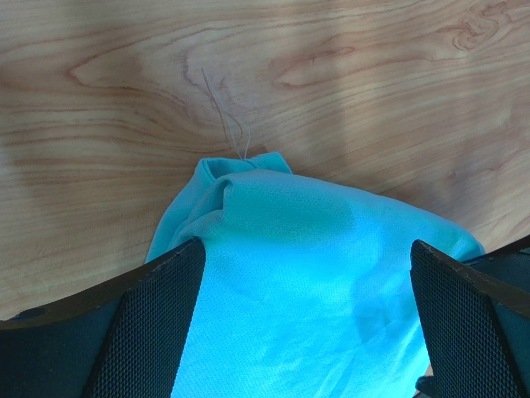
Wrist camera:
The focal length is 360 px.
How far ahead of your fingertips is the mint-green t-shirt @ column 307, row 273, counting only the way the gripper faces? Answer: 17 millimetres in the pointing direction.
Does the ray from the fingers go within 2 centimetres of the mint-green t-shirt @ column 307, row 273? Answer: no
